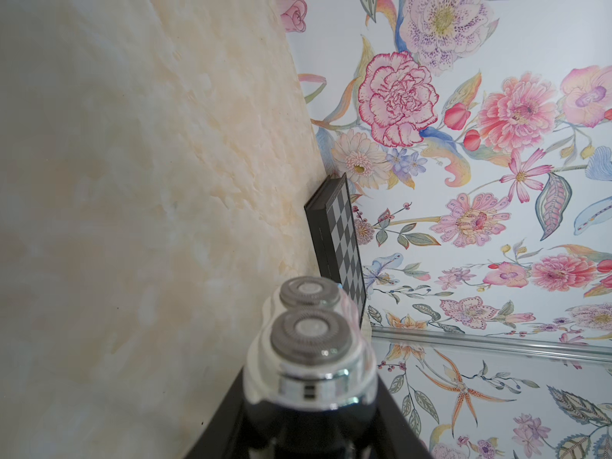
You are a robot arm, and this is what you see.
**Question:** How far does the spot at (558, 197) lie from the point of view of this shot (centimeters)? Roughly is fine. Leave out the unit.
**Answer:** 48

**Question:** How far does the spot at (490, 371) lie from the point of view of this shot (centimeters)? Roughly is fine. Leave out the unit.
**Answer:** 79

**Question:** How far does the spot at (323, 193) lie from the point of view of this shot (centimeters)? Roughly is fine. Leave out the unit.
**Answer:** 47

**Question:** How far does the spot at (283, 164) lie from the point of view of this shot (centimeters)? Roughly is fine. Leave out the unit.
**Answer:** 37

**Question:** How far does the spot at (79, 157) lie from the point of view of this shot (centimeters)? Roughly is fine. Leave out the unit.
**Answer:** 15

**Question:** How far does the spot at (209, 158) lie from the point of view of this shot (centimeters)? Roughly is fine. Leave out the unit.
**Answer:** 24

